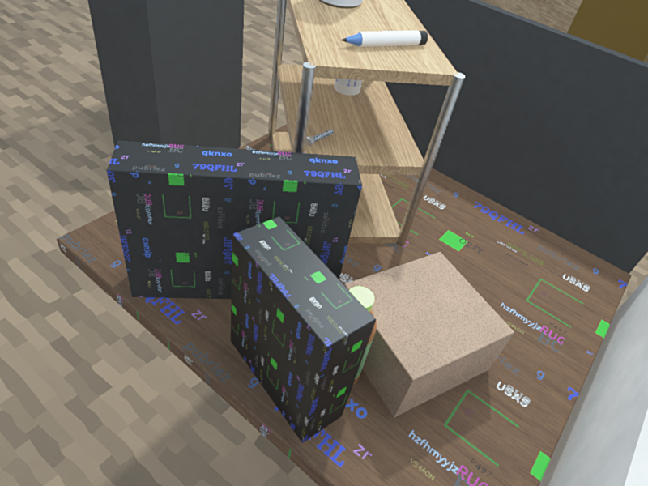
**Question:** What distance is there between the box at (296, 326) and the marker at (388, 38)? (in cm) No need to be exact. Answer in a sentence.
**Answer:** Measured point to point, the box at (296, 326) and the marker at (388, 38) are 41 cm apart.

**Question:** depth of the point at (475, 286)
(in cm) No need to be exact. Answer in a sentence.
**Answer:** In this image, the depth of the point at (475, 286) is roughly 79 cm.

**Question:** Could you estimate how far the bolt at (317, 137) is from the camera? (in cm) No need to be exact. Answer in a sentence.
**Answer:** The z-distance from the camera to the bolt at (317, 137) is 72 cm.

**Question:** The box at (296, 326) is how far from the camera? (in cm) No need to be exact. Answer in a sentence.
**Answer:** From the viewpoint of this photo, the box at (296, 326) is 47 cm away.

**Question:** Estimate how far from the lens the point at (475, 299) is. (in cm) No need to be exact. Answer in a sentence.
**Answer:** Seen from the camera, the point at (475, 299) lies at a depth of 64 cm.

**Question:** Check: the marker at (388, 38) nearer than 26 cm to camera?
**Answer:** No

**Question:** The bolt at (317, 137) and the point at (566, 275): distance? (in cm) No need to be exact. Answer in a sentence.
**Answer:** The vector from the bolt at (317, 137) to the point at (566, 275) has a length of 48 cm.

